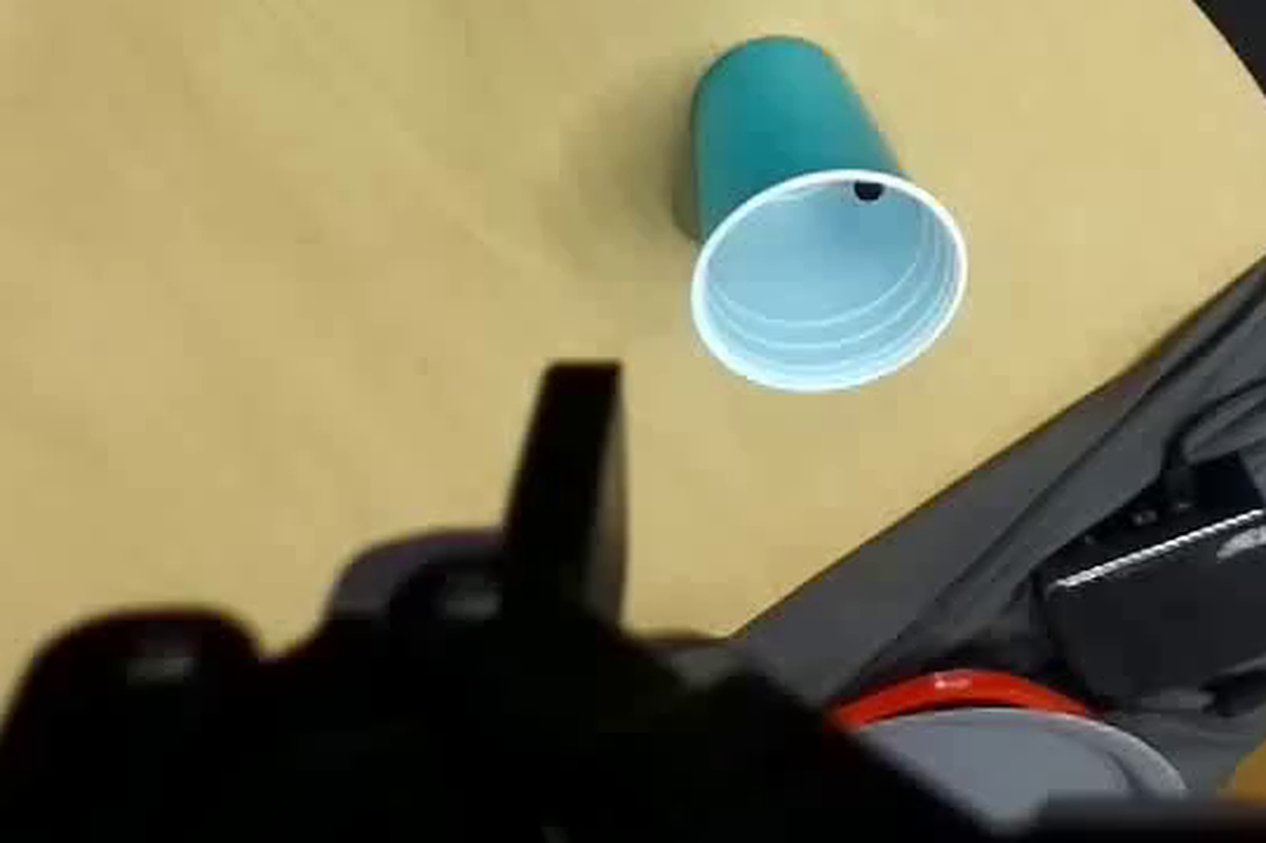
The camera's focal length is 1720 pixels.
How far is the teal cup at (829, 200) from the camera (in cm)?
66.5
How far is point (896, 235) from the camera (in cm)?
62.5
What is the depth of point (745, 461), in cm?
81.6
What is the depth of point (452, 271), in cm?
71.5
